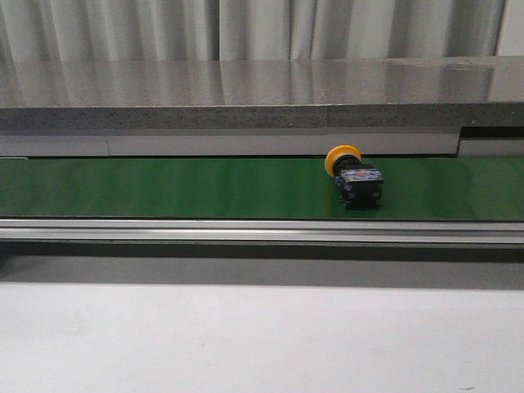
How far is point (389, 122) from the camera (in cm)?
64.8
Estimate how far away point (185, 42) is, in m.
1.29
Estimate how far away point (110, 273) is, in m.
0.40
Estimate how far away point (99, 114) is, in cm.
66.4
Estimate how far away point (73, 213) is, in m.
0.37
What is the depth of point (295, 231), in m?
0.36
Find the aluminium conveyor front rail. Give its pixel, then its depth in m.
(133, 231), 0.369 m
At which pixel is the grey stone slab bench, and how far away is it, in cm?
(37, 95), 129.8 cm
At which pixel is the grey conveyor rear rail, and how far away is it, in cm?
(467, 141), 67.2 cm
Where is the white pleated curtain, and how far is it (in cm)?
(31, 30), 125.0 cm
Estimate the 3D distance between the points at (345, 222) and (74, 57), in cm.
120.6
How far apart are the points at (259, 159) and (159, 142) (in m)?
0.28
